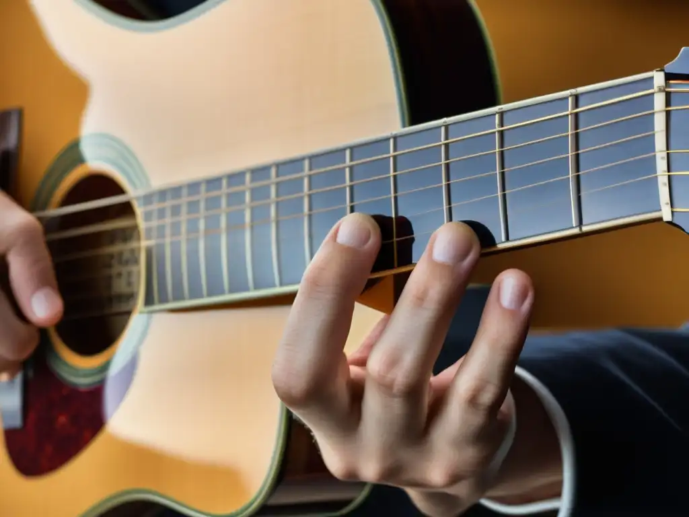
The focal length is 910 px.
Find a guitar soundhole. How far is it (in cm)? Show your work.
Position in the image: (96, 264)
Edge pixels: (93, 354), (97, 174)
Span in the image = sqrt((97 - 93)^2 + (354 - 174)^2) = 180 px
Real span ≈ 10.0 cm
Depth = focal length * real span / span in the image = 910 * 10.0 / 180 = 50.6 cm
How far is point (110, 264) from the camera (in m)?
0.50
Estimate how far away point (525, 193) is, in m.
0.35
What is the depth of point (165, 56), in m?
0.49
